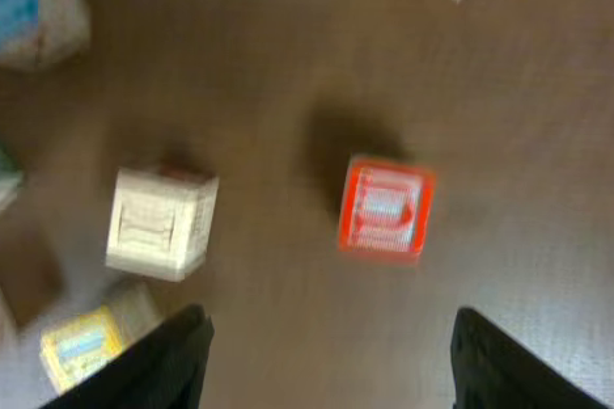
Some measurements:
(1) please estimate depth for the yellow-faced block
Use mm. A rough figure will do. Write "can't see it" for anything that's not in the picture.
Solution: Approximately 161 mm
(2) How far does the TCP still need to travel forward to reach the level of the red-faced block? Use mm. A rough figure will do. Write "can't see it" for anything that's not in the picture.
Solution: Approximately 61 mm
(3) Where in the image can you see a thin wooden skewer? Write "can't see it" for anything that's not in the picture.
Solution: can't see it
